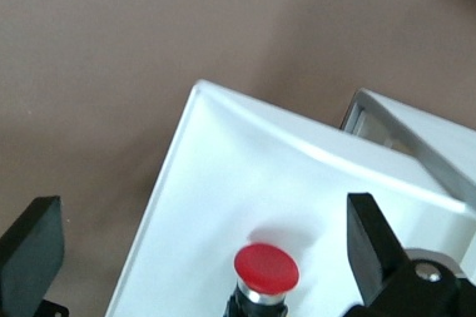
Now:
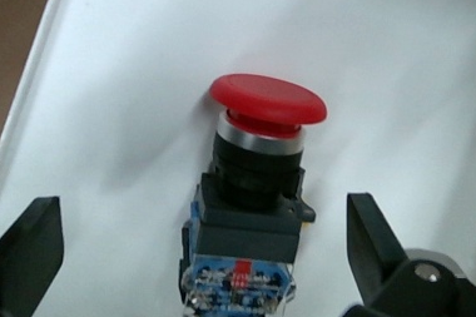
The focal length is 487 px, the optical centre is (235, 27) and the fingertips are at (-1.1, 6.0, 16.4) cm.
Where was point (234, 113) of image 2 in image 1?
[247, 281]
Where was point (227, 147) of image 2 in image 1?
[242, 296]
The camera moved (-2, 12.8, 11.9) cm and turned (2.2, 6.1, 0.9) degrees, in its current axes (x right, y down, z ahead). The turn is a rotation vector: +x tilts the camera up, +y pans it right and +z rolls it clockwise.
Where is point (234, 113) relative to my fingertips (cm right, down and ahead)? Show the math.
In image 1: (247, 281)
Lens distortion: small
Corrected for the turn = (247, 281) rotated by (-2.2, -6.1, -0.9) degrees = (199, 306)
Shift in y = 306 - 113 = 193 px
Pixels from centre = 306 - 27 = 279 px
Depth = (focal length · move down - pixels from centre · move ahead) / shift = (487 · 12.8 - 279 · 11.9) / 193 = (6233.6 - 3320.1) / 193 = 2913.5 / 193 = 15.1 cm
Right of the camera = (x - centre x) · depth / focal length = (234 - 235) · 15.1 / 487 = 0.0 cm
Down from the camera = (y - centre y) · depth / focal length = (113 - 27) · 15.1 / 487 = 2.7 cm
From the fingertips = (right, down, depth) - fingertips = (0.0, 2.7, 15.1) - (-1.1, 6.0, 16.4) = (1.1, -3.3, -1.3) cm
Is that point where the fingertips would close? no
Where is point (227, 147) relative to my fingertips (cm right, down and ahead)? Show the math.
In image 1: (242, 296)
Lens distortion: small
Corrected for the turn = (242, 296) rotated by (-2.2, -6.1, -0.9) degrees = (194, 322)
Shift in y = 322 - 147 = 175 px
Pixels from centre = 322 - 27 = 295 px
Depth = (focal length · move down - pixels from centre · move ahead) / shift = (487 · 12.8 - 295 · 11.9) / 175 = (6233.6 - 3510.5) / 175 = 2723.1 / 175 = 15.6 cm
Right of the camera = (x - centre x) · depth / focal length = (227 - 235) · 15.6 / 487 = -0.3 cm
Down from the camera = (y - centre y) · depth / focal length = (147 - 27) · 15.6 / 487 = 3.8 cm
From the fingertips = (right, down, depth) - fingertips = (-0.3, 3.8, 15.6) - (-1.1, 6.0, 16.4) = (0.8, -2.2, -0.8) cm
Is that point where the fingertips would close? no
